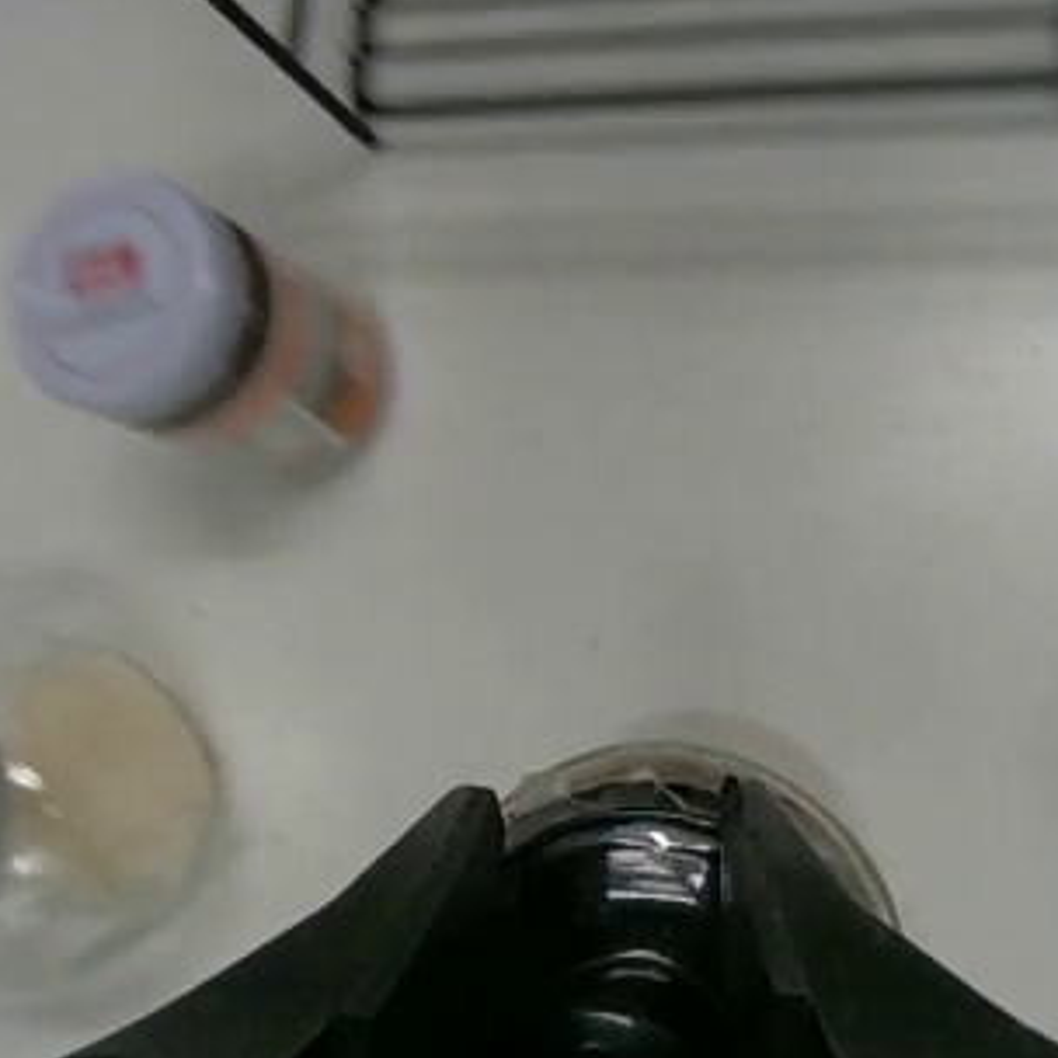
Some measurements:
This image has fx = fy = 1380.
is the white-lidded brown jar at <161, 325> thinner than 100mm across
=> yes
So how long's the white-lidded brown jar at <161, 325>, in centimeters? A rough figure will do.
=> 10cm
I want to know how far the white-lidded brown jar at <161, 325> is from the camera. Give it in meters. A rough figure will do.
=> 0.33m
